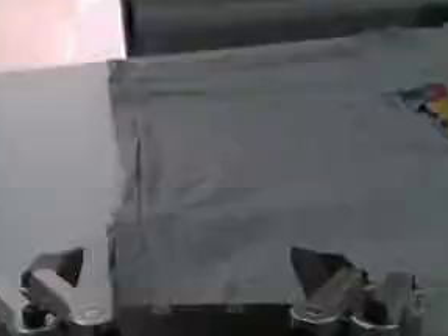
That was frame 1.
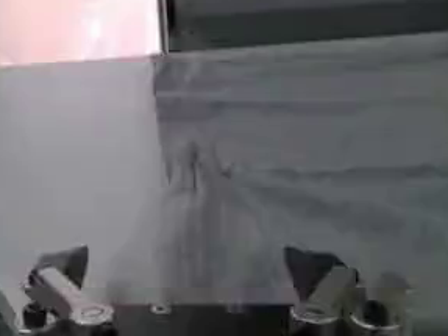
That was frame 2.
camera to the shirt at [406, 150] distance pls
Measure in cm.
34.2 cm

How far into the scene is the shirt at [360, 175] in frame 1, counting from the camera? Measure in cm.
38.4 cm

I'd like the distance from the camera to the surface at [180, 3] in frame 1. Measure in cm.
121.7 cm

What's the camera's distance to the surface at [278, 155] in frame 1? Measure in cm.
41.3 cm

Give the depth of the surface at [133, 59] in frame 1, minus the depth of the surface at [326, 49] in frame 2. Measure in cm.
12.0 cm

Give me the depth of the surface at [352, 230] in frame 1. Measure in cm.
32.6 cm

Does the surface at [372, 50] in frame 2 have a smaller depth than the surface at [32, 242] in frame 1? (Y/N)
N

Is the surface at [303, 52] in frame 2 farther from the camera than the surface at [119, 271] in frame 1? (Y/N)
Y

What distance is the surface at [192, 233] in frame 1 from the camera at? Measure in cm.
32.2 cm

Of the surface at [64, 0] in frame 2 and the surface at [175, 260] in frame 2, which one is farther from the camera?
the surface at [64, 0] in frame 2

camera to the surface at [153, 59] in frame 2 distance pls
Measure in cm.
50.0 cm

